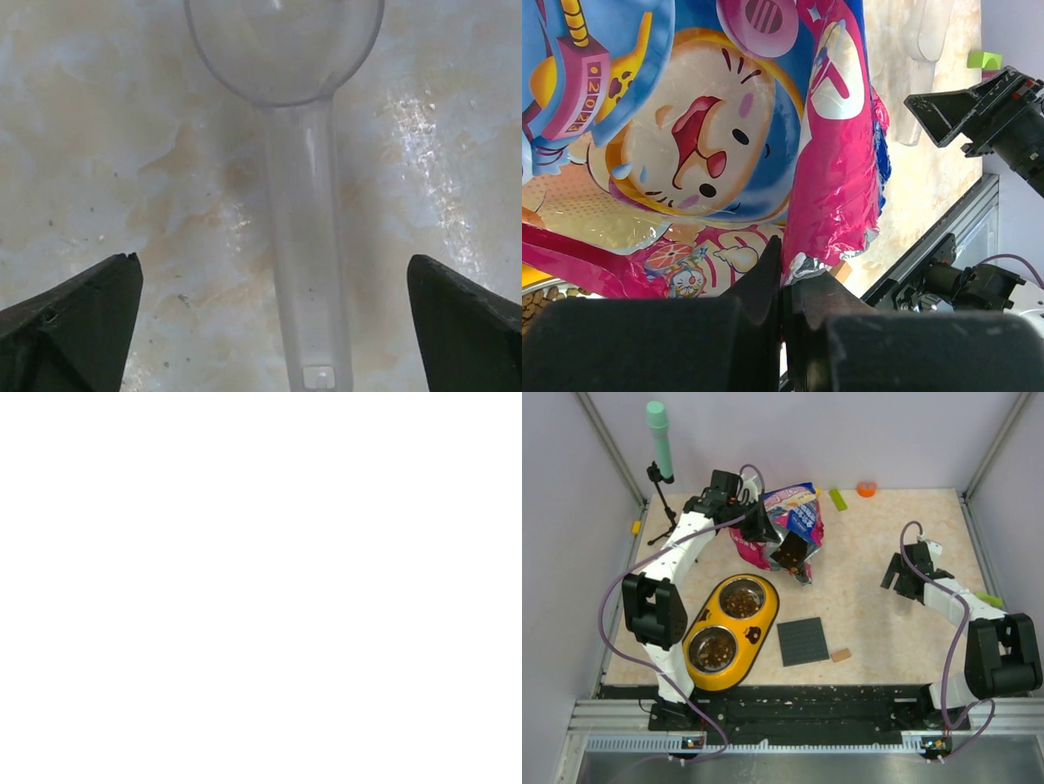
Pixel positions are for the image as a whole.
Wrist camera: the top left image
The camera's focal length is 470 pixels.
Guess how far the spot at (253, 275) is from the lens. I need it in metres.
0.196

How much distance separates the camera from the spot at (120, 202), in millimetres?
196

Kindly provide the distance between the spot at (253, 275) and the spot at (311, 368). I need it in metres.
0.048

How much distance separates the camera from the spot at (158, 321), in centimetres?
20.4

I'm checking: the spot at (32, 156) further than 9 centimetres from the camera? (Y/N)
Y.

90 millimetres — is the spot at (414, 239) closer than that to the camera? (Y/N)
N.

